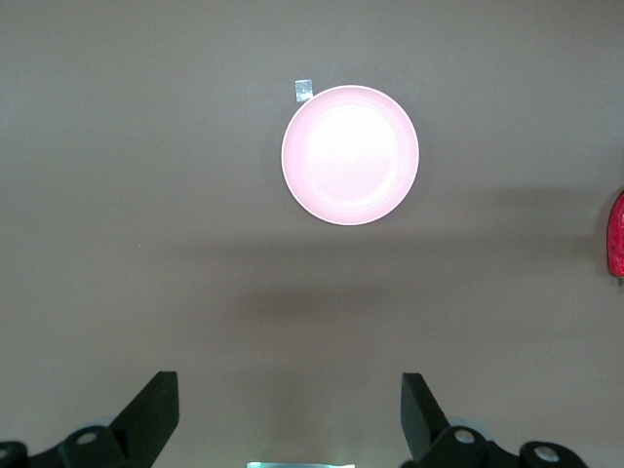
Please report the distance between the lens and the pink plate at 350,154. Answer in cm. approximately 56 centimetres
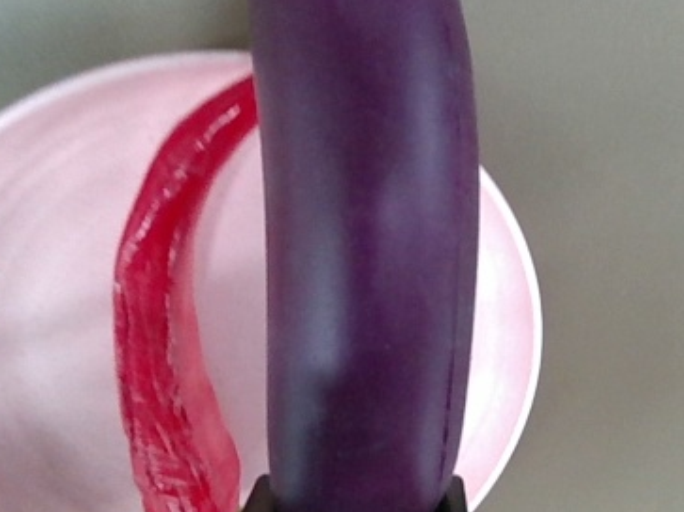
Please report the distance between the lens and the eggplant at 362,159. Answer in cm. approximately 12 centimetres
